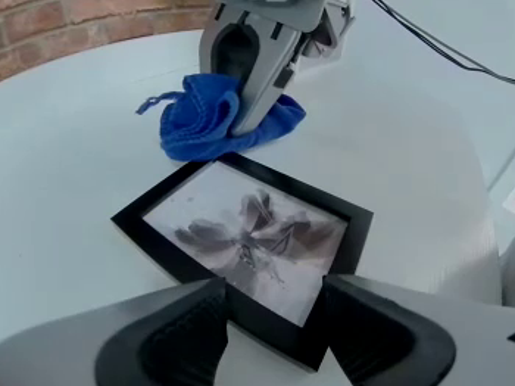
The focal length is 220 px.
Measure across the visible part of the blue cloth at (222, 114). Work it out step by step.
Real span ~ 6.6 cm
Edges: (209, 73), (233, 150)
Apparent span = sqrt((233 - 209)**2 + (150 - 73)**2) = 81 px
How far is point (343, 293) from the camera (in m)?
0.090
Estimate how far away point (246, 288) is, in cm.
11.2
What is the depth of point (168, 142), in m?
0.159
